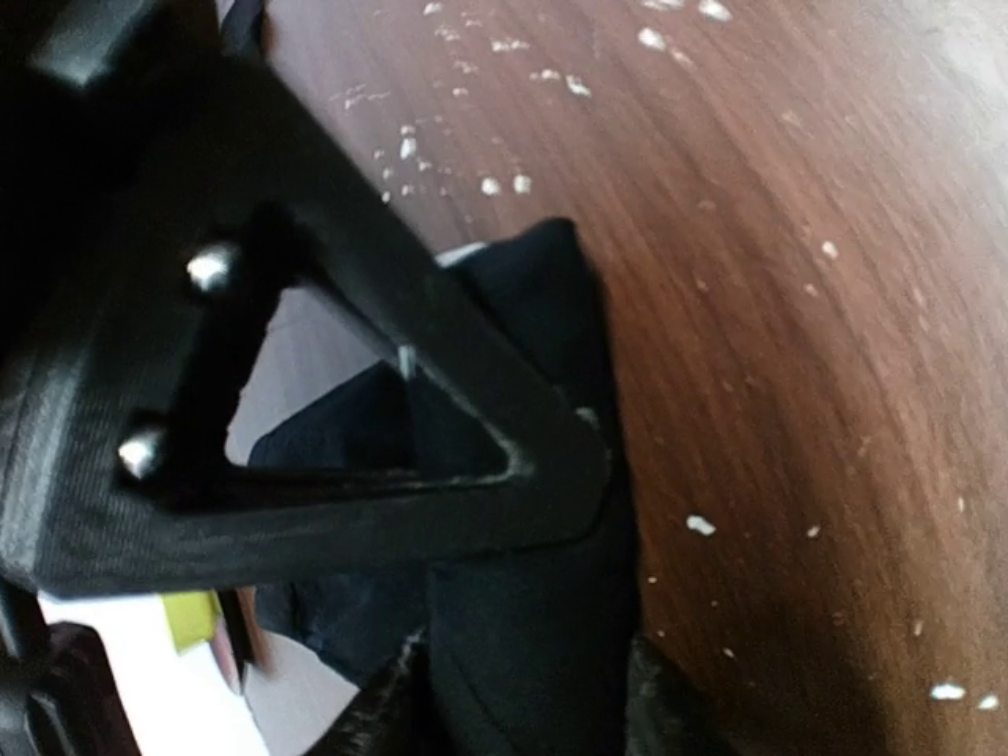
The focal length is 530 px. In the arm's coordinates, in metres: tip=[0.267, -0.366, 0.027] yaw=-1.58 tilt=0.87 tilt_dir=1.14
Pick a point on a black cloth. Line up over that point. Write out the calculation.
Black cloth: pixel (529, 629)
Going straight down, the gripper lands at: (523, 669)
Offset right in the picture ~ 0.007 m
Offset up in the picture ~ 0.015 m
Picture right, in the arm's axes = (cos(yaw), sin(yaw)) = (cos(-1.58), sin(-1.58)) = (-0.009, -1.000)
Picture up, in the arm's axes = (-sin(yaw), cos(yaw)) = (1.000, -0.009)
Move = offset right * picture right + offset up * picture up = 0.007 * (-0.009, -1.000) + 0.015 * (1.000, -0.009) = (0.015, -0.007) m
Target = tip + move = (0.267, -0.366) + (0.015, -0.007) = (0.282, -0.373) m
Length of the move = sqrt(0.015**2 + (-0.007)**2) = 0.017 m
Lined up already (within 0.02 m)? 0.017 < 0.02, so yes
